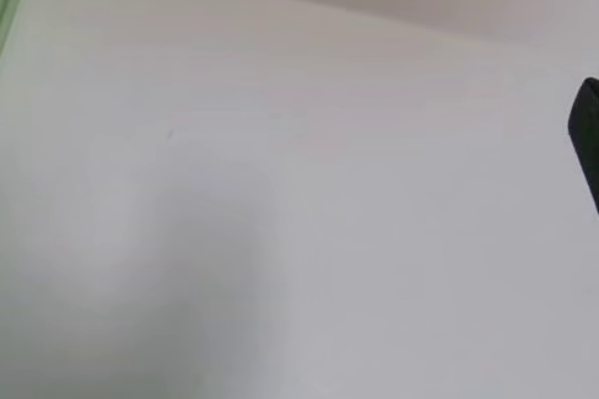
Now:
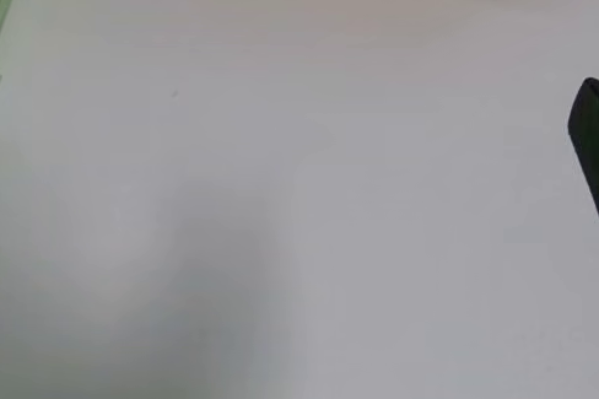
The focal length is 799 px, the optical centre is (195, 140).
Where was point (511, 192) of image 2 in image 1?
[506, 234]
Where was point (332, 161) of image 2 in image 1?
[327, 203]
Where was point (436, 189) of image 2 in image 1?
[431, 231]
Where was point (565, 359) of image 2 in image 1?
out of view
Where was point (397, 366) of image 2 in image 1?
out of view
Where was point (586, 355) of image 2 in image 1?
out of view
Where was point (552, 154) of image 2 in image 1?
[548, 194]
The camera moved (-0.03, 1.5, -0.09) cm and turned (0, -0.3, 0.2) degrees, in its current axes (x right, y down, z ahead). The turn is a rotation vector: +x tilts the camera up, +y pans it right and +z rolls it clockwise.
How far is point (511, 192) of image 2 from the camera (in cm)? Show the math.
In image 1: (506, 234)
Lens distortion: small
Without the rotation = (506, 234) rotated by (0, 0.3, -0.2) degrees = (511, 233)
Shift in y = 233 - 192 = 41 px
Pixels from centre = 233 - 140 = 93 px
Depth = (focal length × move down - pixels from centre × move ahead) / shift = (799 × 1.5 - 93 × (-0.09)) / 41 = (1198.5 - (-8.37)) / 41 = 1206.87 / 41 = 29.4 cm
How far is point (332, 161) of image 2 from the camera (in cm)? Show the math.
In image 1: (327, 203)
Lens distortion: small
Without the rotation = (327, 203) rotated by (0, 0.3, -0.2) degrees = (332, 203)
Shift in y = 203 - 161 = 42 px
Pixels from centre = 203 - 140 = 63 px
Depth = (focal length × move down - pixels from centre × move ahead) / shift = (799 × 1.5 - 63 × (-0.09)) / 42 = (1198.5 - (-5.67)) / 42 = 1204.17 / 42 = 28.7 cm
